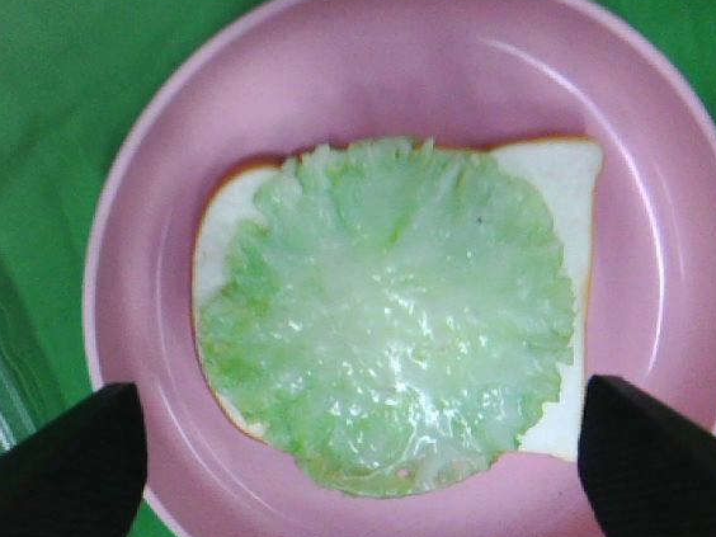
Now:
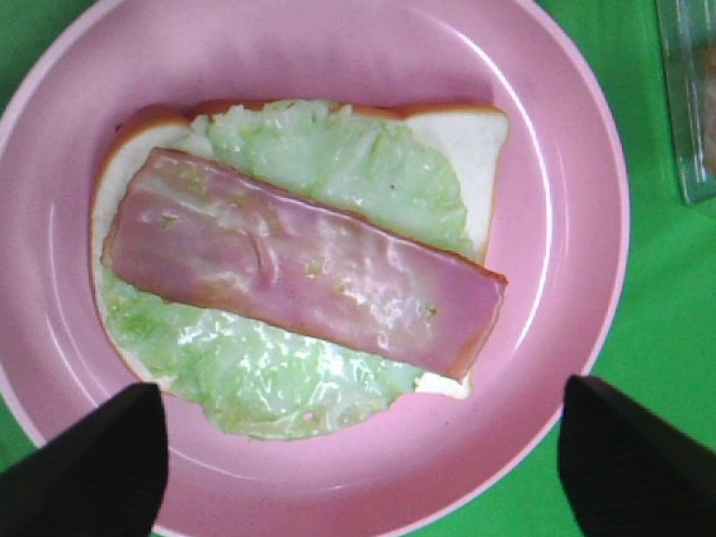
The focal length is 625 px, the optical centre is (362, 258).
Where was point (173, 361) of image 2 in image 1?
[265, 406]
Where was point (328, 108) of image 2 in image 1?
[411, 143]
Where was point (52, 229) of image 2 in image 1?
[155, 275]
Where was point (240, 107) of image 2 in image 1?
[326, 147]
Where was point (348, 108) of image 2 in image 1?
[430, 142]
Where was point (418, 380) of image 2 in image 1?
[521, 436]
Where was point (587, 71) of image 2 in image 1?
[686, 91]
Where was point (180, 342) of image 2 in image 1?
[272, 386]
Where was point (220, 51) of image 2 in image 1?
[308, 102]
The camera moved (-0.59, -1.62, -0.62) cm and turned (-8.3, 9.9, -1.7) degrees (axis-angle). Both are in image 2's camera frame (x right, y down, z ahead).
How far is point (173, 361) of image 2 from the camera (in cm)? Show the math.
In image 1: (265, 406)
Lens distortion: small
Without the rotation = (265, 406) rotated by (8.3, -9.9, 1.7) degrees = (151, 312)
Parallax in y = 312 - 361 = -49 px
Pixels from centre = 312 - 258 = 54 px
Depth = (focal length * move down - pixels from centre * move ahead) / parallax = (625 * (-1.62) - 54 * (-0.62)) / (-49) = (-1012.5 - (-33.48)) / (-49) = -979.02 / (-49) = 20.0 cm
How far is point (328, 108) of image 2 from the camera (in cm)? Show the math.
In image 1: (411, 143)
Lens distortion: small
Without the rotation = (411, 143) rotated by (8.3, -9.9, 1.7) degrees = (307, 46)
Parallax in y = 46 - 108 = -62 px
Pixels from centre = 46 - 258 = -212 px
Depth = (focal length * move down - pixels from centre * move ahead) / parallax = (625 * (-1.62) - (-212) * (-0.62)) / (-62) = (-1012.5 - 131.44) / (-62) = -1143.94 / (-62) = 18.5 cm
